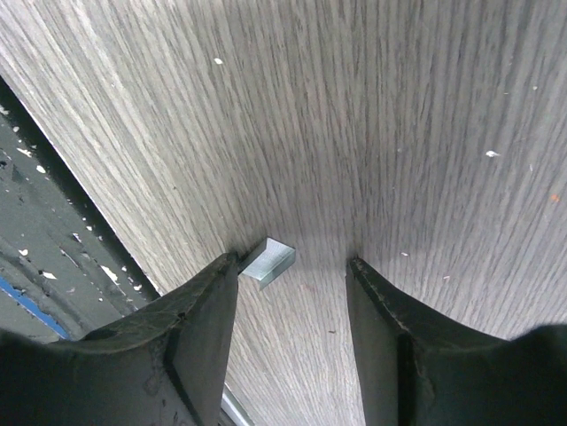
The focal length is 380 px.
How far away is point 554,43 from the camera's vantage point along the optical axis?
0.083 m

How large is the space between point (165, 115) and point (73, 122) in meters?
0.027

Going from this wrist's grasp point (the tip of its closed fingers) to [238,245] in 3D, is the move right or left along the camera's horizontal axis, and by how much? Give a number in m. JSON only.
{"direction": "left", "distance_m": 0.020}

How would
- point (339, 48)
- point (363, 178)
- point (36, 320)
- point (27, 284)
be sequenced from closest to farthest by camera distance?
point (339, 48) < point (363, 178) < point (27, 284) < point (36, 320)

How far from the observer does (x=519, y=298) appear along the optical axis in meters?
0.156

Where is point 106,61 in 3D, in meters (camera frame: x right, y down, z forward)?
(-0.044, -0.037, 0.096)

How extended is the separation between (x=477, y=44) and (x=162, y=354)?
0.301 feet

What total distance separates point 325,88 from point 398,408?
7.4 cm

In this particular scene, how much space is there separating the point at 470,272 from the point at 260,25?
0.117 metres

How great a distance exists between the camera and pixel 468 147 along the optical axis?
105 mm

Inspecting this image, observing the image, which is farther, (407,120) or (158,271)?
(158,271)

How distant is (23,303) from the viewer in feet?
0.615

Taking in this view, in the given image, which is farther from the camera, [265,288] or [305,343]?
[305,343]

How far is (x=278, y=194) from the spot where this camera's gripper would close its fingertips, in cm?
3.6

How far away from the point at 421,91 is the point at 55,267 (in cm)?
15.8

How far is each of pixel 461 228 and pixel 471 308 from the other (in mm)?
56

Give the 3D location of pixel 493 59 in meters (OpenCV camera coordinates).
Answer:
(0.049, -0.036, 0.087)

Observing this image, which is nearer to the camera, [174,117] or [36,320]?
[174,117]

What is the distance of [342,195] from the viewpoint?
0.122 metres

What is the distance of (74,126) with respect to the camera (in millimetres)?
111

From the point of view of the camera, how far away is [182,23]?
0.088 m

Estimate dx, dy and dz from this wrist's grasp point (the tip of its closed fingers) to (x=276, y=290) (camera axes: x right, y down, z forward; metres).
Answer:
(-0.006, 0.014, 0.017)

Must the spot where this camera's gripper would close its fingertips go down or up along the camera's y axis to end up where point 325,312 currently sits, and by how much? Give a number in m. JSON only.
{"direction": "down", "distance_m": 0.026}

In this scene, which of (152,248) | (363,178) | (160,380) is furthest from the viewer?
(152,248)

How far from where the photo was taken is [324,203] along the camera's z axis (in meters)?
0.125

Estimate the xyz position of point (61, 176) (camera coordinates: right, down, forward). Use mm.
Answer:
(-72, -12, 127)

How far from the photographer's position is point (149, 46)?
92mm
